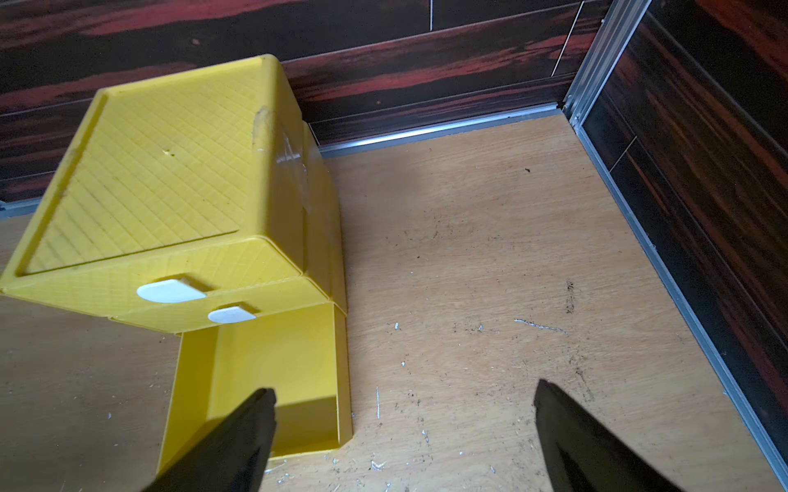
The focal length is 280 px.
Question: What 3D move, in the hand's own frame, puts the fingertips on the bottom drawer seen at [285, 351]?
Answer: 15.4 centimeters to the left, then 19.7 centimeters down, then 20.7 centimeters forward

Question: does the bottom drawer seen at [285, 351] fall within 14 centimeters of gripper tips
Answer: nope

